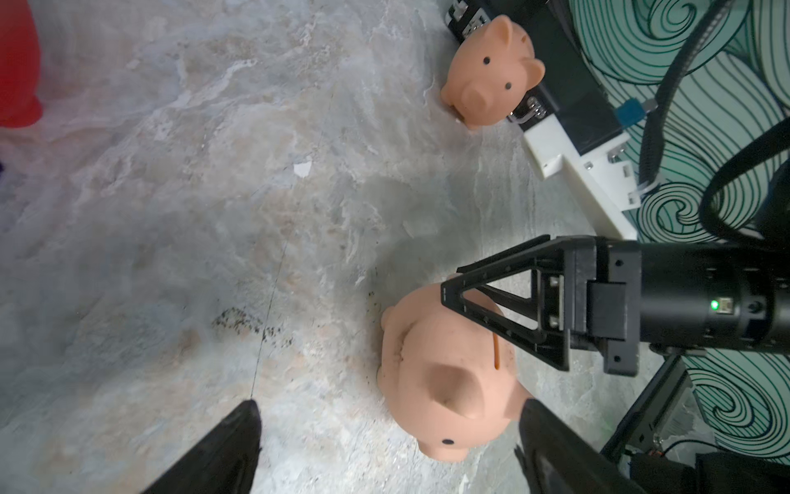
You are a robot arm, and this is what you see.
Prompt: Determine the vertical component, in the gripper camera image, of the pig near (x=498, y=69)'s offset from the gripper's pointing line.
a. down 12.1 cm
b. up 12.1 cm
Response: b

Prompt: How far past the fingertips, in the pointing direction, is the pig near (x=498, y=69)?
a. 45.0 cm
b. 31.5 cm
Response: b

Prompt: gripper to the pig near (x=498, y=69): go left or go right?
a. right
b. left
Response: a

